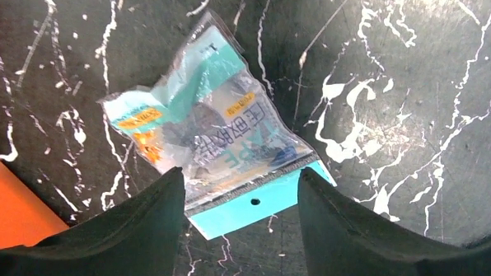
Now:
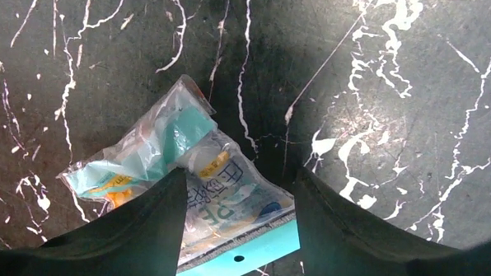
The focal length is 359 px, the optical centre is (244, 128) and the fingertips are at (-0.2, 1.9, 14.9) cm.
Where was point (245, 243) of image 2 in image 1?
[261, 186]
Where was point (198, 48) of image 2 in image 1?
out of view
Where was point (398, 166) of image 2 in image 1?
[401, 114]
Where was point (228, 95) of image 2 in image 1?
[249, 39]
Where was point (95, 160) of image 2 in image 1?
[129, 92]
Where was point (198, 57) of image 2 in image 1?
[225, 2]
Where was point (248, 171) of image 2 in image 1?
[269, 112]
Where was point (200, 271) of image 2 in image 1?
[221, 212]
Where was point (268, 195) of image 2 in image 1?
[285, 138]
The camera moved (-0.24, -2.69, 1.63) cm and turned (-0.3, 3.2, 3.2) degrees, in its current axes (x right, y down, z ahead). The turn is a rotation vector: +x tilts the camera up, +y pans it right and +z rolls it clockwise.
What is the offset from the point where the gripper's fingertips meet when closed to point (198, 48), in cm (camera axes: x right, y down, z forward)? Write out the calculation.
Same point in image 1: out of view, so can't triangulate
Depth ~ 13.4 cm
Right of the camera = (x - centre x) * depth / focal length = (198 - 244) * 13.4 / 359 = -1.7 cm
Down from the camera = (y - centre y) * depth / focal length = (48 - 128) * 13.4 / 359 = -3.0 cm
Offset = (right, down, depth) - fingertips = (-1.7, -3.0, 13.4) - (-0.2, 1.9, 14.9) = (-1.5, -4.9, -1.5) cm
Would the fingertips close on that exact spot? no
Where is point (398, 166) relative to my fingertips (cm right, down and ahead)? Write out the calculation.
Same point in image 1: (401, 114)
Lens distortion: small
Corrected for the turn = (401, 114) rotated by (0.3, -3.2, -3.2) degrees = (377, 104)
Shift in y = 104 - 166 = -62 px
Pixels from centre = 104 - 128 = -24 px
Depth = (focal length * move down - pixels from centre * move ahead) / shift = (359 * (-2.69) - (-24) * 1.63) / (-62) = (-965.71 - (-39.12)) / (-62) = -926.59 / (-62) = 14.9 cm
Right of the camera = (x - centre x) * depth / focal length = (398 - 244) * 14.9 / 359 = 6.4 cm
Down from the camera = (y - centre y) * depth / focal length = (166 - 128) * 14.9 / 359 = 1.6 cm
Offset = (right, down, depth) - fingertips = (6.4, 1.6, 14.9) - (-0.2, 1.9, 14.9) = (6.6, -0.3, 0.0) cm
Would the fingertips close on that exact spot? no
